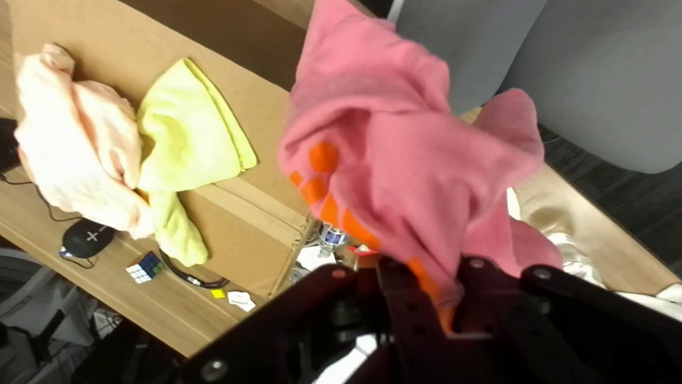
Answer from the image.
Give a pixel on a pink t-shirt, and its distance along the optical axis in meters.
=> (394, 160), 0.131 metres
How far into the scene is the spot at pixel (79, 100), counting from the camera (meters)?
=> 0.500 metres
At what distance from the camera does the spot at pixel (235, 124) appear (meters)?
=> 0.507 metres
